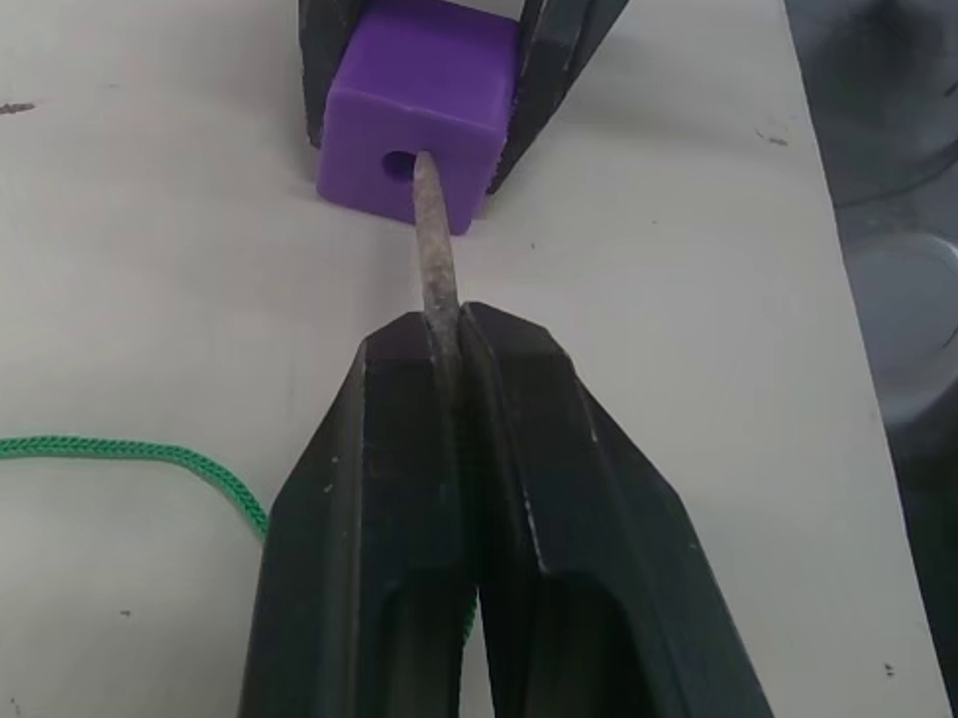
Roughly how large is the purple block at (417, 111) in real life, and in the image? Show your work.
Physical size ~ 4.2 cm
Edges: (389, 217), (447, 3)
Apparent size = sqrt((447 - 389)**2 + (217 - 3)**2) = 222 px
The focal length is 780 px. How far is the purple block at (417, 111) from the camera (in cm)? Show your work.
Depth = focal length * physical size / apparent size = 780 * 4.2 / 222 = 14.8 cm
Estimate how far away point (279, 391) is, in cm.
12.8
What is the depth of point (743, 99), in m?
0.19
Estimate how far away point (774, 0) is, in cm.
21.4
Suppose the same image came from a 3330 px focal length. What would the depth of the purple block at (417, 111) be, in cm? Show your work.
Depth = focal length * physical size / apparent size = 3330 * 4.2 / 222 = 63.0 cm
